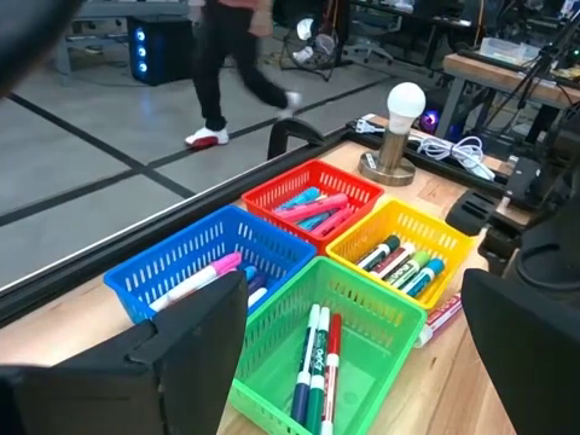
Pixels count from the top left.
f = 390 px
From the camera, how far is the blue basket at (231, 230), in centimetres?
Approximately 42.0 centimetres
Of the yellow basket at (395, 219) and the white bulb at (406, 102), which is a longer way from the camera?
The white bulb
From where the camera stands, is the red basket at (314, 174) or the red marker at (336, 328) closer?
The red marker
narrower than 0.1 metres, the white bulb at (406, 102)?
Yes
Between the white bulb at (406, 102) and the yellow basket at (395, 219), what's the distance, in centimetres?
Approximately 21.3 centimetres
